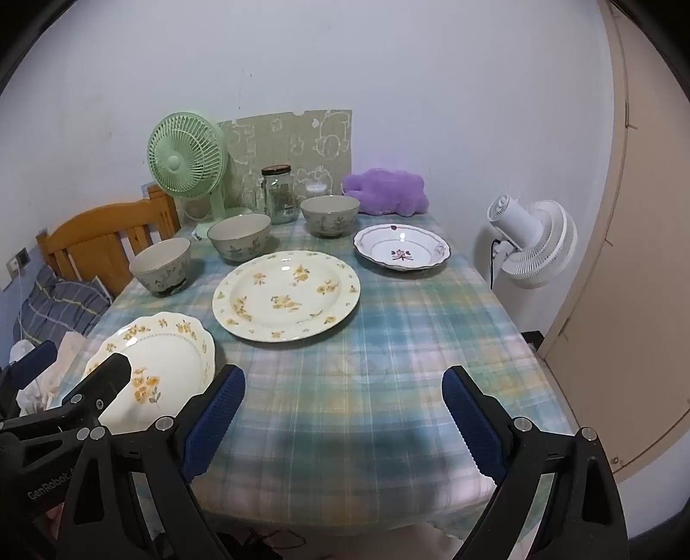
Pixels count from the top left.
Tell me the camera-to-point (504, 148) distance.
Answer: 0.617 metres
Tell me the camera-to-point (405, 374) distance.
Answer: 0.277 metres
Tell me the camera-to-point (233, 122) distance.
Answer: 0.564 metres
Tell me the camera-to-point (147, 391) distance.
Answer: 0.237 metres
